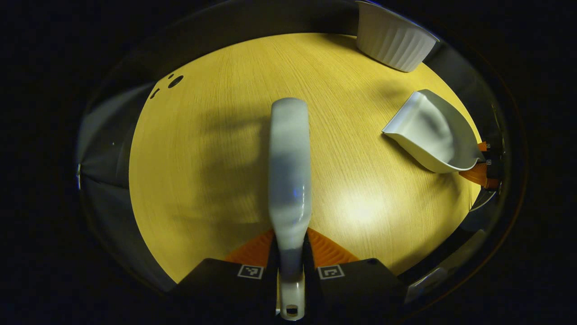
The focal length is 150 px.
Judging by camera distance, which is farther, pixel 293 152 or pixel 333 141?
pixel 333 141

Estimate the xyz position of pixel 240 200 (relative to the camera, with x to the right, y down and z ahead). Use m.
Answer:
(-0.060, 0.050, 0.170)

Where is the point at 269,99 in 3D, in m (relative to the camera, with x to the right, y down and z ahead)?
(-0.029, -0.111, 0.194)

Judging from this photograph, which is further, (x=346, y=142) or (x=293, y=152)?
(x=346, y=142)

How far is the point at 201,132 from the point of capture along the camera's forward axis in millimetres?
190

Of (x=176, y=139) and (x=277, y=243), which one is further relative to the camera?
(x=176, y=139)

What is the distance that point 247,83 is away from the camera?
204 mm

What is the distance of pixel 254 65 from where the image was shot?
214 mm

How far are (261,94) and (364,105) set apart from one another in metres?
0.165

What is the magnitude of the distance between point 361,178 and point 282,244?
5.24 inches

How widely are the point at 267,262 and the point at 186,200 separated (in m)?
0.168

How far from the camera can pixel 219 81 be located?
0.686 feet

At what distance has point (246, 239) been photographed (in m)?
0.160

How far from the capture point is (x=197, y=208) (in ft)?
0.556

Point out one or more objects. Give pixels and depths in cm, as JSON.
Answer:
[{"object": "broom", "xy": [289, 171], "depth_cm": 10.6}]

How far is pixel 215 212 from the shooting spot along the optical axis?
0.168 m

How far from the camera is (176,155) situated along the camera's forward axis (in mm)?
185

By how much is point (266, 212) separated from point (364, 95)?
257 millimetres
